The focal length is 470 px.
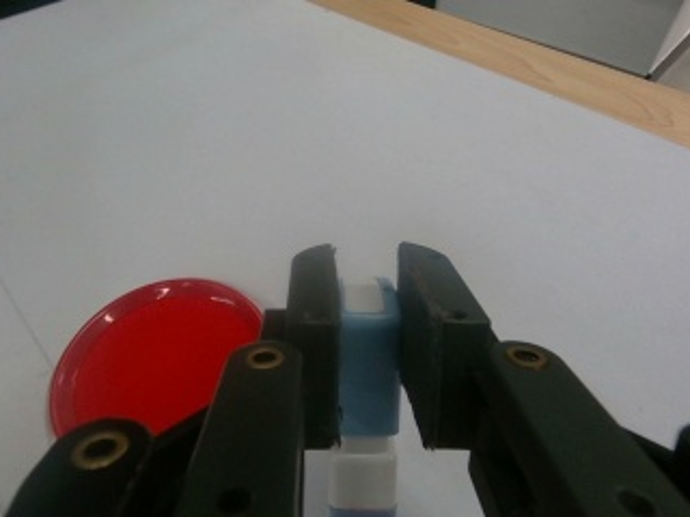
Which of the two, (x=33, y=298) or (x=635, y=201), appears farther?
(x=635, y=201)

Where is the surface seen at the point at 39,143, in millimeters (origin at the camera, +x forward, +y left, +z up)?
(266, 179, 68)

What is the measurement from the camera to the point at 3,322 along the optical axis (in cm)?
18.6

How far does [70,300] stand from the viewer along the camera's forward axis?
0.192 metres

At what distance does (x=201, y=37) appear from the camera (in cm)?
35.2

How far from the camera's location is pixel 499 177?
9.49 inches

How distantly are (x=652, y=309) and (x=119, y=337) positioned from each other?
20.4 cm

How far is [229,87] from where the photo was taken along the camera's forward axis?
0.304 metres

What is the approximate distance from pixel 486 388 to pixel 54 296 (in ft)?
0.624

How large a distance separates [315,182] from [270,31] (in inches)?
7.17

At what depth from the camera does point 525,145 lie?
25.8cm

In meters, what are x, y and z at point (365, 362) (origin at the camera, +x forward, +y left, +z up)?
(0.093, -0.004, -0.021)

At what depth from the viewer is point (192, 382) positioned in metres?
0.155

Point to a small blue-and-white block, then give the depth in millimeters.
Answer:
(367, 356), 93 millimeters

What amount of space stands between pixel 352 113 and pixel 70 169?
163mm

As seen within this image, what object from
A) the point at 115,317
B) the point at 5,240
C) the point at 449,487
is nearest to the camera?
the point at 449,487

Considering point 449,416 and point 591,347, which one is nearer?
point 449,416

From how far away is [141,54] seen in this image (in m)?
0.334
